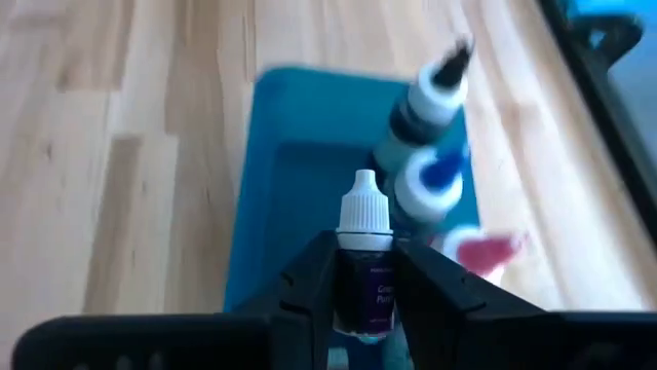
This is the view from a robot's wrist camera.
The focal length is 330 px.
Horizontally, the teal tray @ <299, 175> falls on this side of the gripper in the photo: left
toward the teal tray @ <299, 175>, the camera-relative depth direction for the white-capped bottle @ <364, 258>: farther
